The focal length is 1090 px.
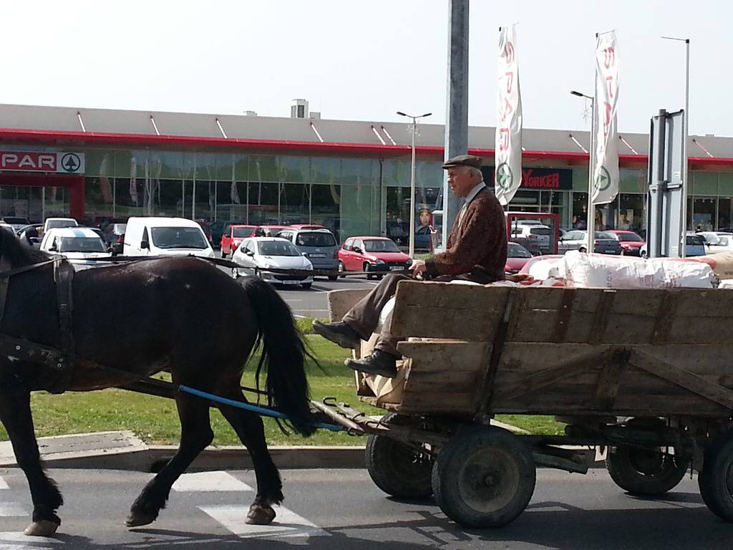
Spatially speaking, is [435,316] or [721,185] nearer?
[435,316]

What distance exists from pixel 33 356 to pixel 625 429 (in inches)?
154

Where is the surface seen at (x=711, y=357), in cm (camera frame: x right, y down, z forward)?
(226, 54, 712)

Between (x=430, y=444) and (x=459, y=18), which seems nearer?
(x=430, y=444)

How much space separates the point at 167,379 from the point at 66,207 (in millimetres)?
45120

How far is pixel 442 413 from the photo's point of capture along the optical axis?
7.05 meters

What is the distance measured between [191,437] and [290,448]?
1.95 metres

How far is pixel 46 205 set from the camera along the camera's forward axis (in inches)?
2157

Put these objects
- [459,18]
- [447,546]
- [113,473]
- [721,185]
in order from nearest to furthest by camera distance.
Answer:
[447,546], [113,473], [459,18], [721,185]

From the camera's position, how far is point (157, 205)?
55250 millimetres

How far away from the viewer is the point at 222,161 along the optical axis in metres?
56.1

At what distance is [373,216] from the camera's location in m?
58.7

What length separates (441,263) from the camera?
7.13 m

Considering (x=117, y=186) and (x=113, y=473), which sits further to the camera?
(x=117, y=186)

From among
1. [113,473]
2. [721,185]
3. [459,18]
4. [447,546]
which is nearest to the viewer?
[447,546]

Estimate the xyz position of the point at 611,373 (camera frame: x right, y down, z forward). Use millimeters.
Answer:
(1572, 631, 6957)

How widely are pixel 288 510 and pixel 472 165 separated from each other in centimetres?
267

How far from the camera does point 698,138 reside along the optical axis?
65.8 meters

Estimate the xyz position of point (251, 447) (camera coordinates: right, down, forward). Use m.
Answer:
(-0.76, 1.15, 7.19)

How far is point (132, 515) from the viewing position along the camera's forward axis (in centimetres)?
661

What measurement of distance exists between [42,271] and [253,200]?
1976 inches

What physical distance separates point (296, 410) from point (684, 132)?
6662mm

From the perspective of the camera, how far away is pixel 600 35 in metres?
26.1
